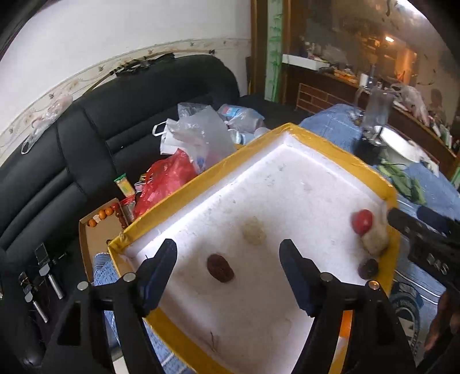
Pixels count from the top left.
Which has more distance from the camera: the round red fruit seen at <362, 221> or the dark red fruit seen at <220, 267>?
round red fruit
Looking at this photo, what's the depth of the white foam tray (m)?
0.139
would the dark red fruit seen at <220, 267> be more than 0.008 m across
Yes.
